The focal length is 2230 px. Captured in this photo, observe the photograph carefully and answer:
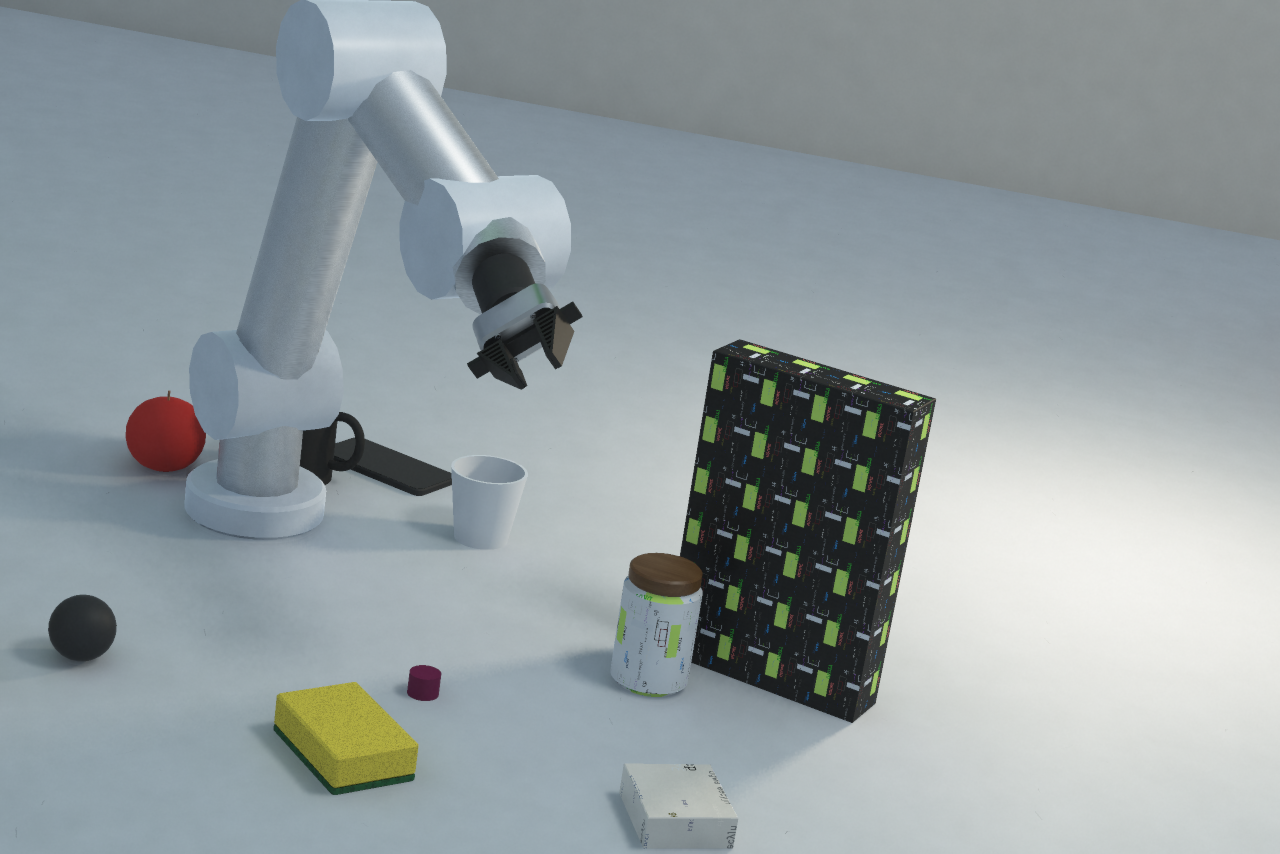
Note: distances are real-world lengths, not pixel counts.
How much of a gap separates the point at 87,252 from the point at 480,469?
96.2cm

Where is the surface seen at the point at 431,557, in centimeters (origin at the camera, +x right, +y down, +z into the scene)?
(-20.7, 13.0, 221.2)

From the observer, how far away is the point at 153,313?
9.178ft

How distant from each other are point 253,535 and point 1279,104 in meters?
2.51

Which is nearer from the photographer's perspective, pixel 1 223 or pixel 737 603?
pixel 737 603

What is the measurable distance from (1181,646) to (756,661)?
50.5cm

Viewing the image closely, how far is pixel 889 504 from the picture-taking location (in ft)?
6.34

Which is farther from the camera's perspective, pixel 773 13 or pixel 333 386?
pixel 773 13

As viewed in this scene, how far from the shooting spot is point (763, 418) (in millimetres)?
1973

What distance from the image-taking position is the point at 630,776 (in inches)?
70.53

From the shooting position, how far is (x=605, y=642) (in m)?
2.09

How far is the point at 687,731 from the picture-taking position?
1941 millimetres

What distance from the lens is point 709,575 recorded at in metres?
2.04

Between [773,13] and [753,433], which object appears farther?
[773,13]

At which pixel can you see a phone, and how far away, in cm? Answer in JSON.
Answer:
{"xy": [394, 468], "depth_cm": 239.9}

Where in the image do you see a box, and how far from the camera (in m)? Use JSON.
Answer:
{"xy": [802, 523], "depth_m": 1.978}

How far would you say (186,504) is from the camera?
2221 millimetres

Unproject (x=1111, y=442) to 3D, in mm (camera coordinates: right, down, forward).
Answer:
(606, 20, 2860)

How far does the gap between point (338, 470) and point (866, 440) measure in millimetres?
660
